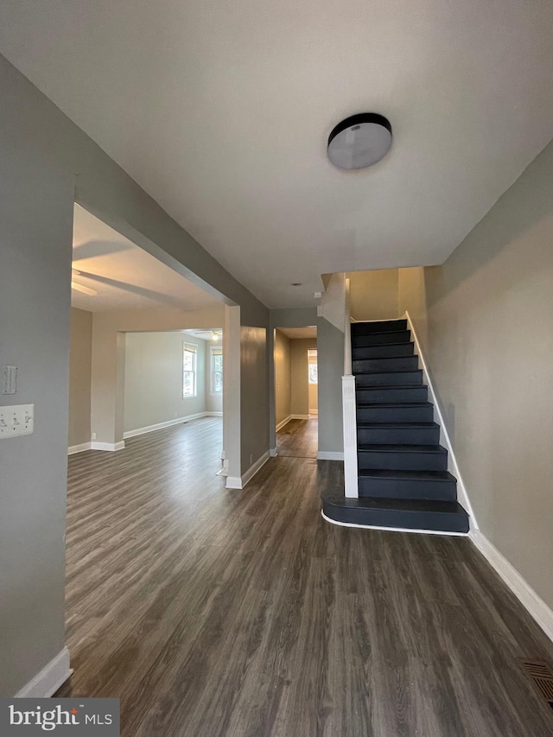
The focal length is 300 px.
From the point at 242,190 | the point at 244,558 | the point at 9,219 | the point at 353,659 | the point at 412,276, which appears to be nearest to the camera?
the point at 9,219

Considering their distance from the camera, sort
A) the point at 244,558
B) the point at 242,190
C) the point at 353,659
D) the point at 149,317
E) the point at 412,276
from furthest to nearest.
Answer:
the point at 149,317 → the point at 412,276 → the point at 244,558 → the point at 242,190 → the point at 353,659

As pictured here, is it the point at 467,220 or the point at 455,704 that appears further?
the point at 467,220

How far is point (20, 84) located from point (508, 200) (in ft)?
7.97

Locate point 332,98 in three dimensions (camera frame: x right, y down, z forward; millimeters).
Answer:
(221, -1068, 1193)

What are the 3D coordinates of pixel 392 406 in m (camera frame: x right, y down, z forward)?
(1.35, 0.44, 3.50)

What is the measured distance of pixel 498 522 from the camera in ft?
6.66

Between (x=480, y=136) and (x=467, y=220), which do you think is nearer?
(x=480, y=136)

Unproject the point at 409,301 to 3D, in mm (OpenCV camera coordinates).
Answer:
(2051, -1042, 4656)

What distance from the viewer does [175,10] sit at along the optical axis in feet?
2.97

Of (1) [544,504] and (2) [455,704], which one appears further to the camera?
(1) [544,504]

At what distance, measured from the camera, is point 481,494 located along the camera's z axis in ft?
7.45

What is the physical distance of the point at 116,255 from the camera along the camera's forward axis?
2.95 m

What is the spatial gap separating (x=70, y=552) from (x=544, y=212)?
3.70m

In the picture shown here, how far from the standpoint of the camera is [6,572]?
1.01 m

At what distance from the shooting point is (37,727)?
102 cm

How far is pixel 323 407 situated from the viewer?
4.89 meters

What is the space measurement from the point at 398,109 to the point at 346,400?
2.16 metres

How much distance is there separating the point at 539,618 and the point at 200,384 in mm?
9449

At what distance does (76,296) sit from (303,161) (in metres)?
4.47

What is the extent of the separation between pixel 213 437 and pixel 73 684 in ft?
18.0

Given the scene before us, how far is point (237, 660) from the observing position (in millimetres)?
1367

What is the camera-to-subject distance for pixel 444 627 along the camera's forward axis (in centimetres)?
154
